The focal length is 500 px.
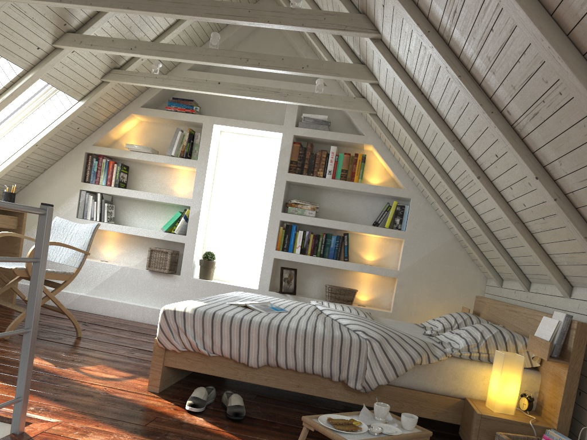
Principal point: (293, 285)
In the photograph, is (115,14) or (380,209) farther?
(380,209)

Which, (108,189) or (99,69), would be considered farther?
(108,189)

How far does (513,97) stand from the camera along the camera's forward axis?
1645mm

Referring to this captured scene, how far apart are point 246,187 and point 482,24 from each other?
3.29 metres

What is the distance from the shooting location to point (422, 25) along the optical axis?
5.96 ft

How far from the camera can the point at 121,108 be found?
4367 millimetres

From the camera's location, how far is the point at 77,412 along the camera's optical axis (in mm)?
2091

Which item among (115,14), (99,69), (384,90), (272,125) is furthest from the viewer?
(272,125)

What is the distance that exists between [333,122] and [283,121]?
440mm

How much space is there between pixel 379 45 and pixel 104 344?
97.2 inches

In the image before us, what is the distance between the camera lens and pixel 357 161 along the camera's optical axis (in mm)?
4146

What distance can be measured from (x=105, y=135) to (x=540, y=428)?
4.06 m

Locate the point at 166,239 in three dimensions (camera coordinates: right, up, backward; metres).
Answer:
(-1.10, 0.40, -4.38)

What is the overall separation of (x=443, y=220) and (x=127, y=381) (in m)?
2.68

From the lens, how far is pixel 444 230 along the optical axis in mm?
4042

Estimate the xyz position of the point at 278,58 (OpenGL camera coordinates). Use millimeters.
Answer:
(-88, 1376, -3049)

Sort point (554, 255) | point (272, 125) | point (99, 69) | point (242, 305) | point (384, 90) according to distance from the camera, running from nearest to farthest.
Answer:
point (554, 255), point (242, 305), point (384, 90), point (99, 69), point (272, 125)

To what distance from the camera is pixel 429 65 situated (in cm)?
210

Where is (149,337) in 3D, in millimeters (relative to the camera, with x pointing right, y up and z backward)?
(-1091, -391, -3814)

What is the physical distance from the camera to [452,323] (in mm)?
3066

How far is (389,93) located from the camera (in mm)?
2934

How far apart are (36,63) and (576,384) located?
3.62 m
